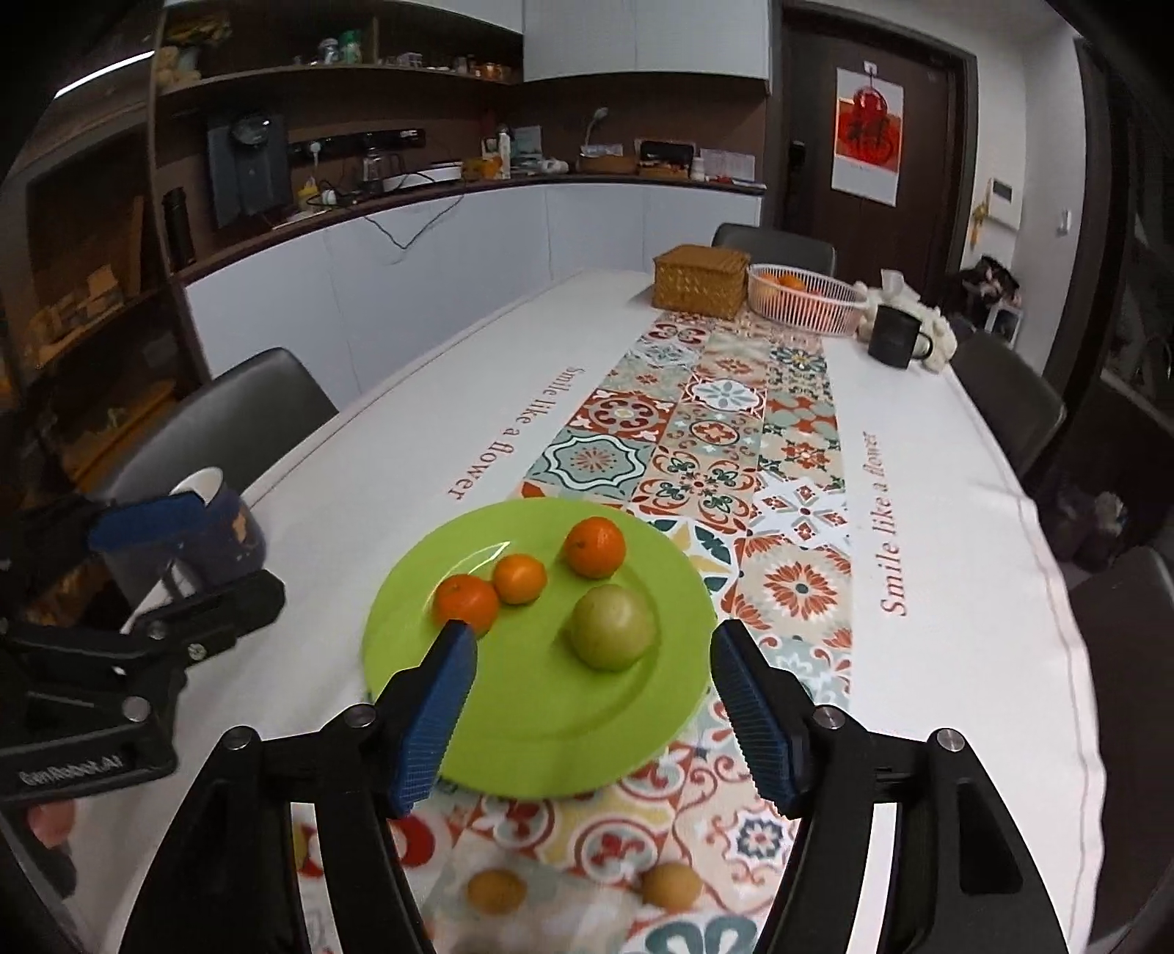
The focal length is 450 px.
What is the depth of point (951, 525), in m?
0.352
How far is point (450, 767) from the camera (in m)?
0.198
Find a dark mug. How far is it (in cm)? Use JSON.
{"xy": [228, 529], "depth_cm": 27.2}
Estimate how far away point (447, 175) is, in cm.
104.8
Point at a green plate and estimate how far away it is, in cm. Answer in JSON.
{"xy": [514, 705], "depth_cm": 24.1}
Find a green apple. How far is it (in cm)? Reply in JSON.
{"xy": [613, 626], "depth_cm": 24.1}
